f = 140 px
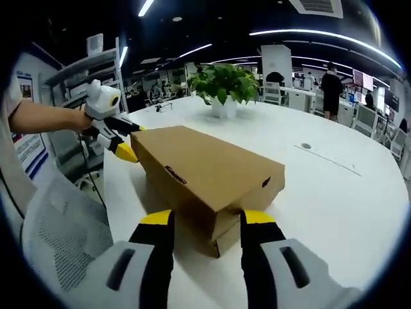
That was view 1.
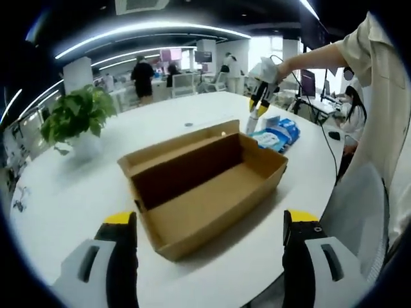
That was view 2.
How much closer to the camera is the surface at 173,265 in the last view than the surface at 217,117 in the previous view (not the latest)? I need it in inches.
22.6

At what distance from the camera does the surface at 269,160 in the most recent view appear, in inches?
11.8

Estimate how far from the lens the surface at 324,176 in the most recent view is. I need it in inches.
12.6

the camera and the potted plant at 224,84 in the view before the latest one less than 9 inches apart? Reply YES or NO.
NO

